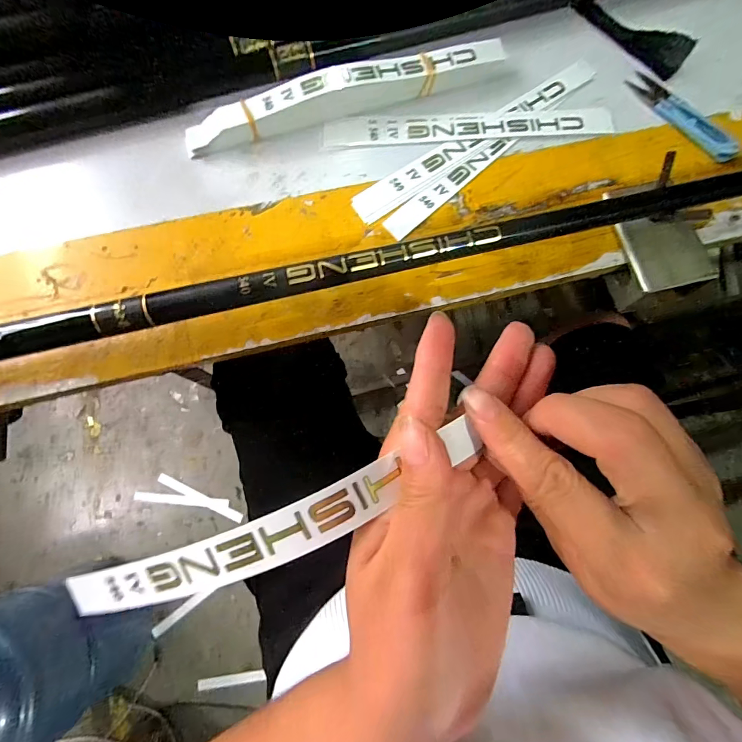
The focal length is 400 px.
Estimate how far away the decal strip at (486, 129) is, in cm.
31.5
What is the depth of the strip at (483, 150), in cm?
31.1
